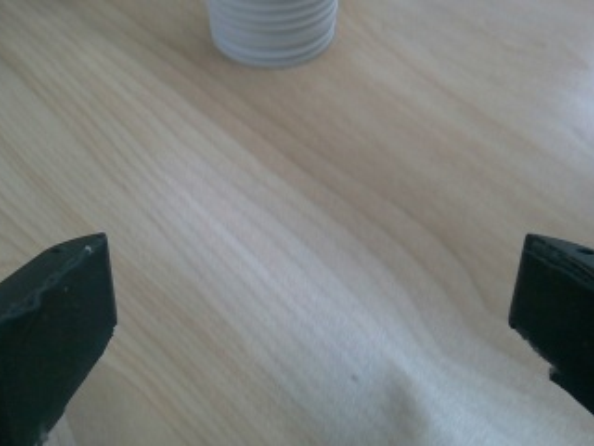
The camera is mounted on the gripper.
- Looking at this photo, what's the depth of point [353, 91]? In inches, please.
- It's 8.4 inches away.
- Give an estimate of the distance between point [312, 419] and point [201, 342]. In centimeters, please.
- My estimate is 4.6 centimeters.
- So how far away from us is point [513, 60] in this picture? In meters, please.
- Looks like 0.229 meters.
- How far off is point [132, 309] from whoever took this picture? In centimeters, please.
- Depth: 14.8 centimeters.
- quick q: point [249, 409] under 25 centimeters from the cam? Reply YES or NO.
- YES.
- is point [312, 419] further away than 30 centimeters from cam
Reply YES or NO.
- NO.
